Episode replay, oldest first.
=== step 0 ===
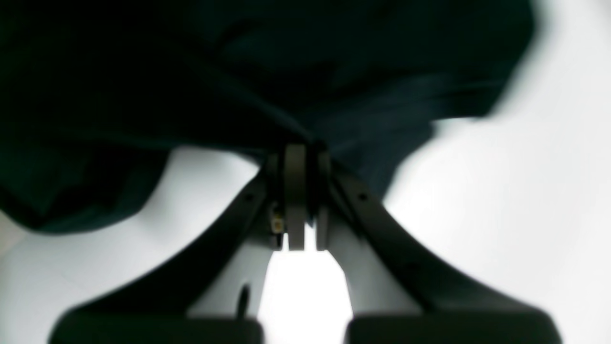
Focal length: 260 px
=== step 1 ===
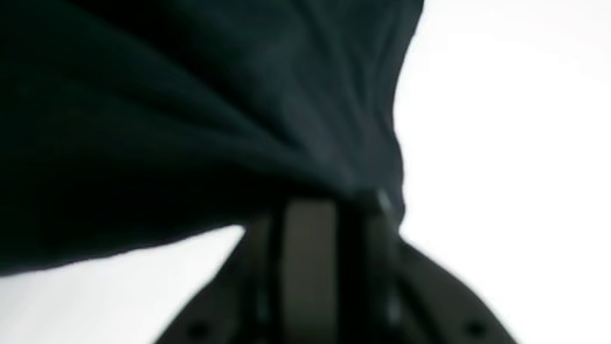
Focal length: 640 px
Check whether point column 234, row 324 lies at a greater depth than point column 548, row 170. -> No
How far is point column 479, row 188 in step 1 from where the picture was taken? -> 10.9 in
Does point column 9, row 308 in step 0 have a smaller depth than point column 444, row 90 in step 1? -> Yes
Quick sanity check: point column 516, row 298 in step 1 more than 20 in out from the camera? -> No
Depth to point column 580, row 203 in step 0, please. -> 10.6 in
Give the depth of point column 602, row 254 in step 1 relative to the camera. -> 11.6 in
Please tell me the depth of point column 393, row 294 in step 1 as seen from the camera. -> 3.6 in
